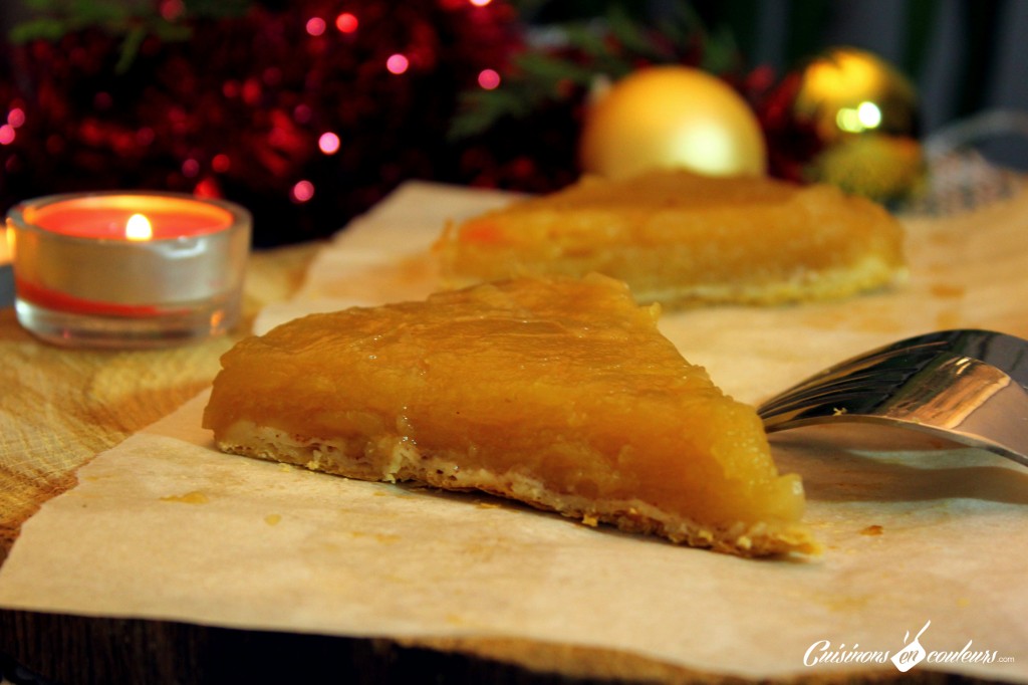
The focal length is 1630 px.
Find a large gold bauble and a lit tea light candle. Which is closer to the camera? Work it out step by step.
Large gold bauble: at (671, 127), depth ≈ 48.1 cm
Lit tea light candle: at (129, 266), depth ≈ 35.0 cm
Comparison: 35.0 < 48.1
Closer to the camera: lit tea light candle
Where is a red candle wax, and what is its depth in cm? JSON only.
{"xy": [121, 211], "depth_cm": 37.8}
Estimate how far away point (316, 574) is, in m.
0.265
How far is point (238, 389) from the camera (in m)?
0.311
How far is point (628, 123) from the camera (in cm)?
48.4
